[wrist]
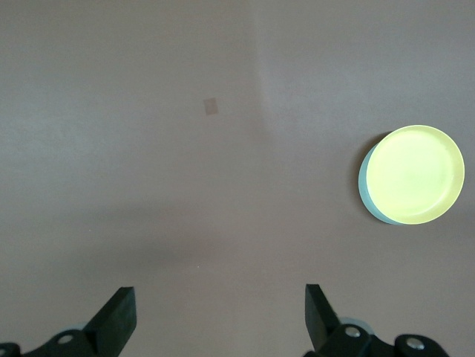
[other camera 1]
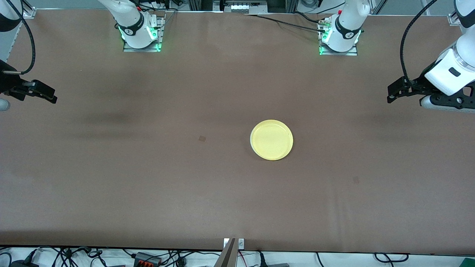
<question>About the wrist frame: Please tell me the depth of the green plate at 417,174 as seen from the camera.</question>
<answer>55.6cm</answer>
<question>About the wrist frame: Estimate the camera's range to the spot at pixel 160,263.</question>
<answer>58.4cm</answer>
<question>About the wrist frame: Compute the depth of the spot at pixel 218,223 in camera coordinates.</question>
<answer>57.5cm</answer>
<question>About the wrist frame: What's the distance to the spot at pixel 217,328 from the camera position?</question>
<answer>60.1cm</answer>
